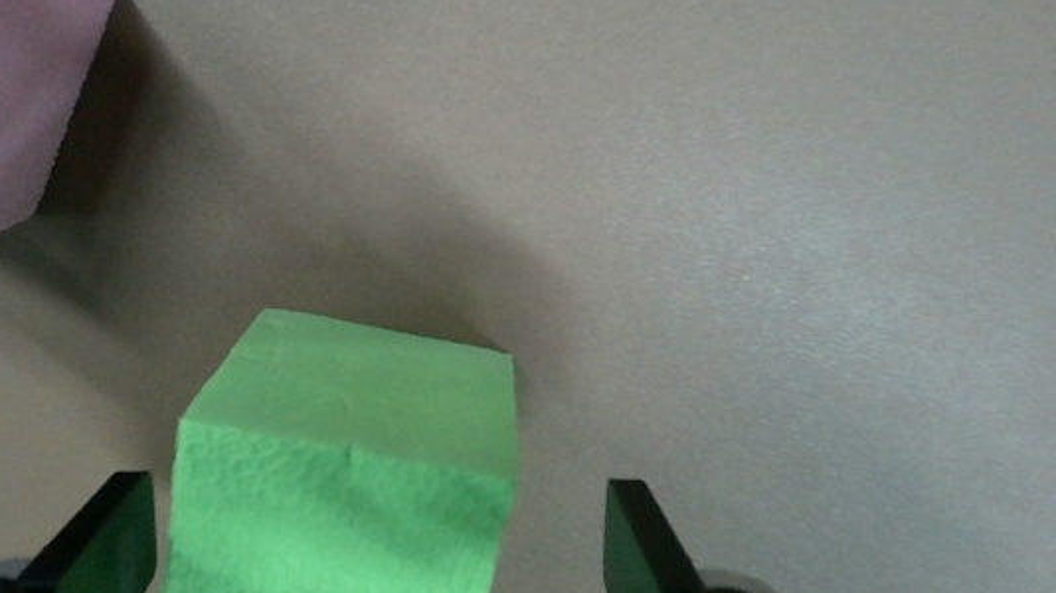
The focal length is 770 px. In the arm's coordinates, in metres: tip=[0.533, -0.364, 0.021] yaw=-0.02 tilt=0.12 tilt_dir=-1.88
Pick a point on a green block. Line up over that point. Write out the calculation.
Green block: at (339, 520)
Spot straight below the gripper: (381, 517)
Error right in the image ~ -0.003 m
Error up in the image ~ 0.021 m
Image right, in the arm's axes = (cos(yaw), sin(yaw)) = (cos(-0.02), sin(-0.02)) = (1.000, -0.020)
Image up, in the arm's axes = (-sin(yaw), cos(yaw)) = (0.020, 1.000)
Move = error right * image right + error up * image up = -0.003 * (1.000, -0.020) + 0.021 * (0.020, 1.000) = (-0.003, 0.021) m
New position = tip + move = (0.533, -0.364) + (-0.003, 0.021) = (0.530, -0.343) m
Distance to move = sqrt((-0.003)**2 + 0.021**2) = 0.021 m
Lined up before the move (within 0.02 m)? 0.021 >= 0.02, so no
